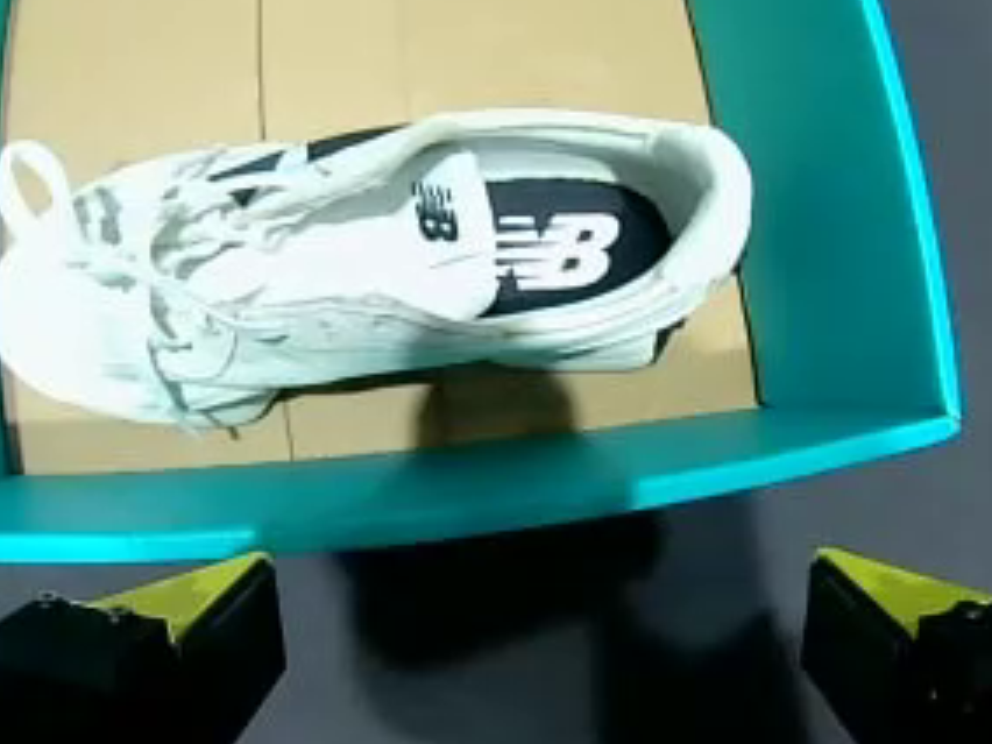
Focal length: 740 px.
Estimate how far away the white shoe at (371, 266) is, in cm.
23.0
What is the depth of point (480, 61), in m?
0.329
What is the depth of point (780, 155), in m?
0.288
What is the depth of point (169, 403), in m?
0.258
